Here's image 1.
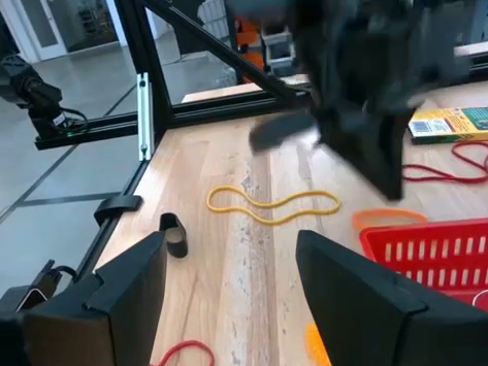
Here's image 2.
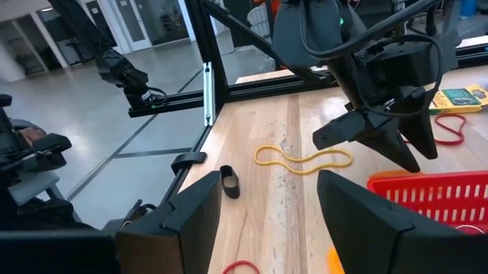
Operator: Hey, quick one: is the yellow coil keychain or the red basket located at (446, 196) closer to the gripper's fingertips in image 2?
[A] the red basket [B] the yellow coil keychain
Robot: [A] the red basket
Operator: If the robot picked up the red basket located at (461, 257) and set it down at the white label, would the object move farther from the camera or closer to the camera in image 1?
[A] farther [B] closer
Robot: [A] farther
